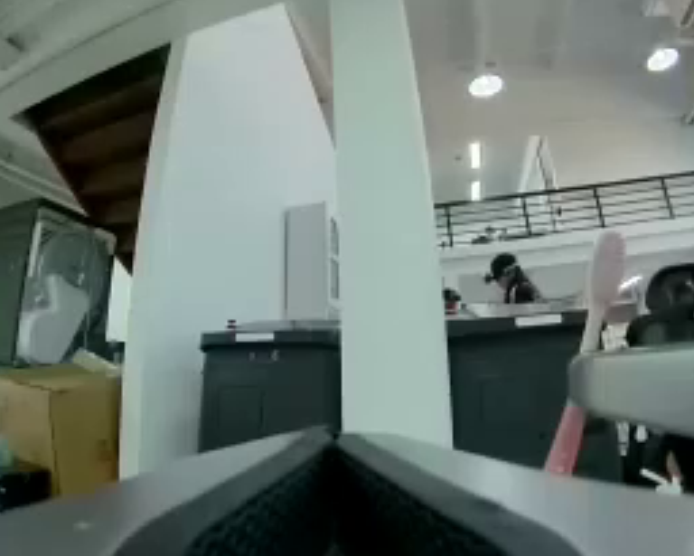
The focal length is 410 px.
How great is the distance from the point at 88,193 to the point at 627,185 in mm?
7063

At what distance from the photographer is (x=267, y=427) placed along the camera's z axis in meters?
1.21

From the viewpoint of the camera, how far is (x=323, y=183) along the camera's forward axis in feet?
11.11

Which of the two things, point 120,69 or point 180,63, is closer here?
point 180,63

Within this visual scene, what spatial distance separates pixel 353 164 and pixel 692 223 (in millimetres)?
6643

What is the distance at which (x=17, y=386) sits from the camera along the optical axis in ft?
3.71

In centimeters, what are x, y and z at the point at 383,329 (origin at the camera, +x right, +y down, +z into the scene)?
(7.7, 10.8, 85.6)

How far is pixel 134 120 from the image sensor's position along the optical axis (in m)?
2.25

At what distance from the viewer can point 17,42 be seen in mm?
1704

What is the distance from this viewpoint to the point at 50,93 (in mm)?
1864

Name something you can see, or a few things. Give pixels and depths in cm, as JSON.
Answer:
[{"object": "toothbrush", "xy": [608, 269], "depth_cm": 16.2}]

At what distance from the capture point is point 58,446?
1069mm

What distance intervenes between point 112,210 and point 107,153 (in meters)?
0.48

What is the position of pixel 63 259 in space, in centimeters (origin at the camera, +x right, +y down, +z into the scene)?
(-149.5, -7.1, 188.3)

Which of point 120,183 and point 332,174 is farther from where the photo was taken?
point 332,174

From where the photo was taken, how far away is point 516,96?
5903mm

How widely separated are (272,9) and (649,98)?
630.1cm

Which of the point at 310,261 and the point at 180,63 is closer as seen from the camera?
the point at 180,63
